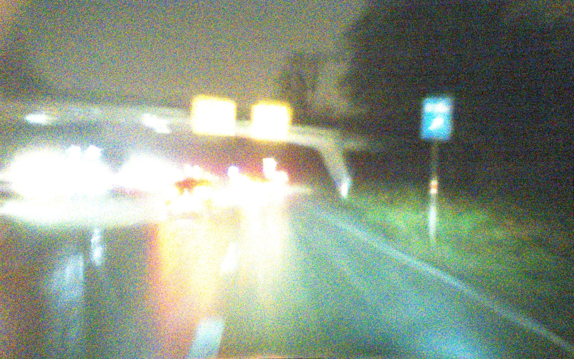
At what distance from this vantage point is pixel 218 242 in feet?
146

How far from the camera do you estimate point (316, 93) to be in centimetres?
4638

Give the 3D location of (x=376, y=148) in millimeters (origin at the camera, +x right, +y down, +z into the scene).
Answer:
(9480, -3035, 54015)

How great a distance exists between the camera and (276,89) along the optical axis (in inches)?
1812

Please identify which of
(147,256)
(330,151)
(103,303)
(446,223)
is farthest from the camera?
(330,151)

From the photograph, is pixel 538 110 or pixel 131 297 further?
pixel 538 110

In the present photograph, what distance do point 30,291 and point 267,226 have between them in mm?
40307

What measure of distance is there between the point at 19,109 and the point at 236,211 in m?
19.9

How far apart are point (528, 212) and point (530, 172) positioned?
3.70ft

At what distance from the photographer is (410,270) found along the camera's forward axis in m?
8.08

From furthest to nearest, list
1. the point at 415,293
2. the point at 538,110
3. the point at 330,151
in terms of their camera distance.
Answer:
the point at 330,151
the point at 538,110
the point at 415,293

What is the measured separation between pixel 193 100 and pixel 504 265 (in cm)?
3789

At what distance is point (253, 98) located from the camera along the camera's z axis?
4576cm

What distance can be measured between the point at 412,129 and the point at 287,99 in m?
35.7

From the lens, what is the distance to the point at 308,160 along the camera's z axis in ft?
154

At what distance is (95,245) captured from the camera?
1044cm

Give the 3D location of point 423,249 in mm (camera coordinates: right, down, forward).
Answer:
(2800, 1471, 10226)

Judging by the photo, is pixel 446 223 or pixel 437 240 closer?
pixel 437 240

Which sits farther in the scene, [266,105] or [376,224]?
[266,105]

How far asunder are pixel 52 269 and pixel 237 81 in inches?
1475

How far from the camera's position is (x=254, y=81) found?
4510 cm

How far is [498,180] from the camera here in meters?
13.4

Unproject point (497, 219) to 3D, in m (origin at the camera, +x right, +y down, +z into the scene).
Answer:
(5.89, 1.16, 13.78)
